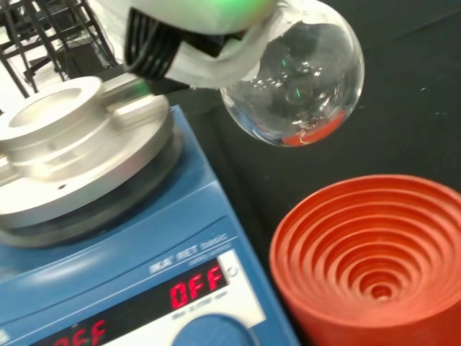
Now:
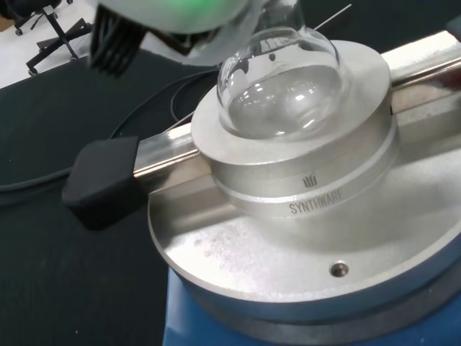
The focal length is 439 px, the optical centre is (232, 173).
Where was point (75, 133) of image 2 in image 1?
out of view
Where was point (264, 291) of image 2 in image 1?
[21, 206]
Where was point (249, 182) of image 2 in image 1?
[18, 151]
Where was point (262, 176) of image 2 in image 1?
[23, 145]
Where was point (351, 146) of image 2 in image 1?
[74, 123]
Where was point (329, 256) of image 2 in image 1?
[61, 183]
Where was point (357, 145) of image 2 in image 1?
[78, 123]
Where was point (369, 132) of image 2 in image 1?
[85, 116]
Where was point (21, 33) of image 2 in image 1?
out of view
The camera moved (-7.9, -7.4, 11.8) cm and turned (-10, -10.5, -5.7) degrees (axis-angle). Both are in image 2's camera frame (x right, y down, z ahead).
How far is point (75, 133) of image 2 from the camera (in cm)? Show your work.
Same point in image 1: out of view, so can't triangulate
Depth by eye ≈ 52.0 cm
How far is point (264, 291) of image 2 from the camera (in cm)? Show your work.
Same point in image 1: (21, 206)
Lens distortion: small
With the camera's turn undone = (21, 206) rotated by (10, 10.5, 5.7) degrees = (114, 113)
Shift in y = 113 − 291 = -178 px
Pixels from centre = 113 − 173 = -60 px
Depth = (focal length × move down − pixels from centre × move ahead) / shift = (439 × (-7.4) − (-60) × 11.8) / (-178) = (-3248.6 − (-708)) / (-178) = -2540.6 / (-178) = 14.3 cm
